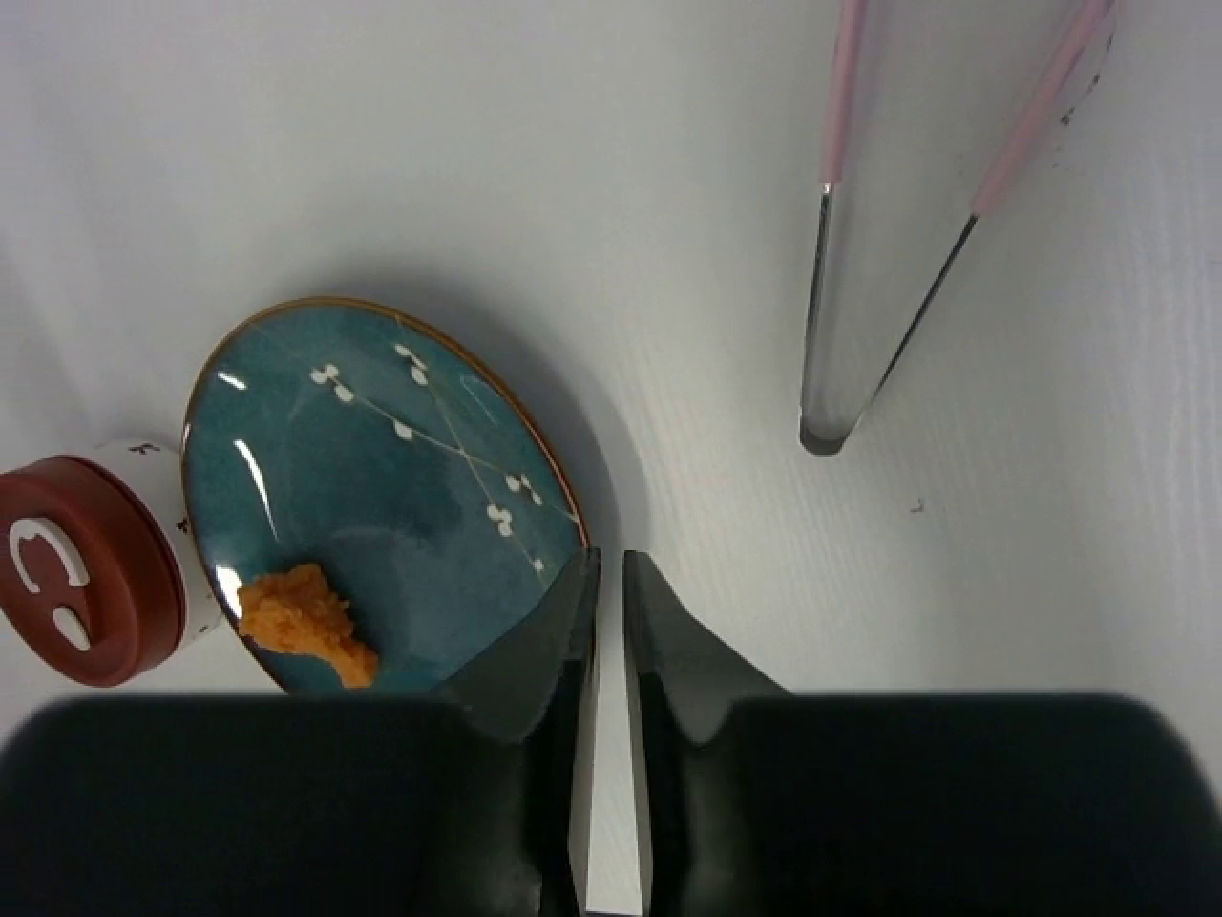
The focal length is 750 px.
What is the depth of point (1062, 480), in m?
0.229
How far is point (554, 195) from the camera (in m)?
0.263
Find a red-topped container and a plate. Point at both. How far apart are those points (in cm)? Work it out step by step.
Red-topped container: pixel (86, 568), depth: about 34.0 cm
Plate: pixel (382, 478), depth: about 32.7 cm
Offset across the image: about 14.7 cm
Depth offset = 34.0 - 32.7 = 1.3 cm
Straight-line distance = sqrt(offset across the image^2 + depth offset^2) = sqrt(14.7^2 + 1.3^2) = 14.8 cm
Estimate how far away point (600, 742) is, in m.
0.334
